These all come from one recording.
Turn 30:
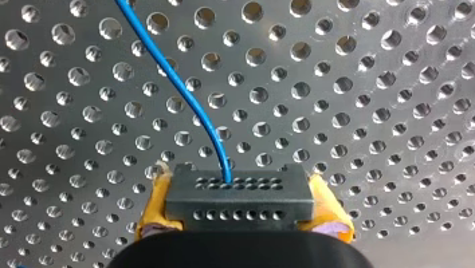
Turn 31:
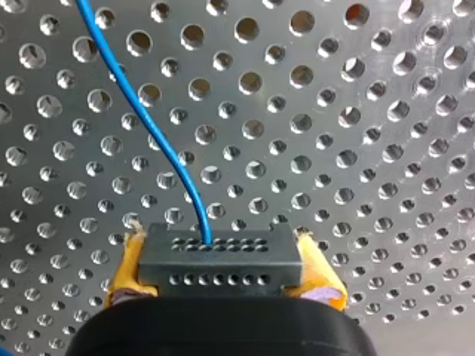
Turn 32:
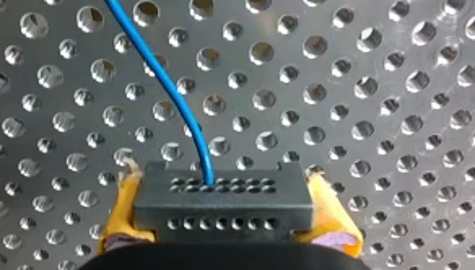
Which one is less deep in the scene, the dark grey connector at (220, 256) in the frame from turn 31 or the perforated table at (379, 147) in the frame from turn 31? The dark grey connector.
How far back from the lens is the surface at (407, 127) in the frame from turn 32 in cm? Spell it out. Twenty-one centimetres.
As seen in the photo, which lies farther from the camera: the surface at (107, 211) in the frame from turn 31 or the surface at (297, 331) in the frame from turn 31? The surface at (107, 211) in the frame from turn 31.
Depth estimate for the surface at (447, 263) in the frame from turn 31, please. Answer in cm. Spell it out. Twenty-four centimetres.
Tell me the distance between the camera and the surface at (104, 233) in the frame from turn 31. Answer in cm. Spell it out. Twenty-one centimetres.
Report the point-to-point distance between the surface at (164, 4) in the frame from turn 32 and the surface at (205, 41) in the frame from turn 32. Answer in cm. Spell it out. Two centimetres.
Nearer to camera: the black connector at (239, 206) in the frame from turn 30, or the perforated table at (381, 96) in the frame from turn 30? The black connector.
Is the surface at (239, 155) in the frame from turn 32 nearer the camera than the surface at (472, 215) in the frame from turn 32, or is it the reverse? The surface at (239, 155) in the frame from turn 32.
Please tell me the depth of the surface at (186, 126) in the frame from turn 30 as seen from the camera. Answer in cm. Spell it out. Twenty centimetres.
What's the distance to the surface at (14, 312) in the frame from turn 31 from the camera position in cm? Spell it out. Twenty-three centimetres.
